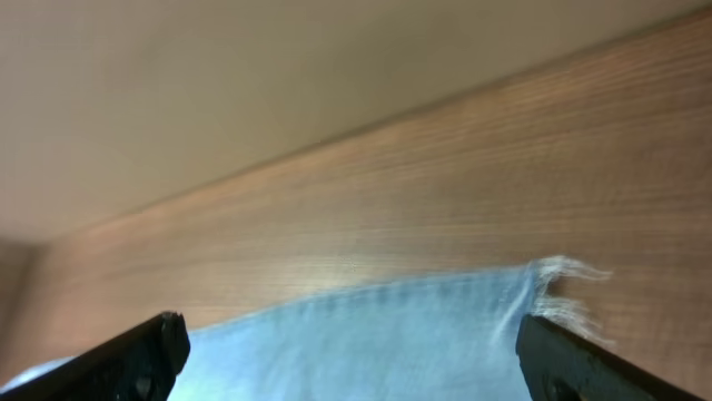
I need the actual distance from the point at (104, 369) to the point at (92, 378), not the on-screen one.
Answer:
They're about 3 millimeters apart.
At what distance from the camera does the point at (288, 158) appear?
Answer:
I'd estimate 339 millimeters.
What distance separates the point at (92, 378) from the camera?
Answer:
62 millimeters from the camera.
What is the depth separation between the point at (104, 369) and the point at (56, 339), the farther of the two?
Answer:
494 millimeters more distance.
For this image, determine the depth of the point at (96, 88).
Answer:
255 millimeters or so.
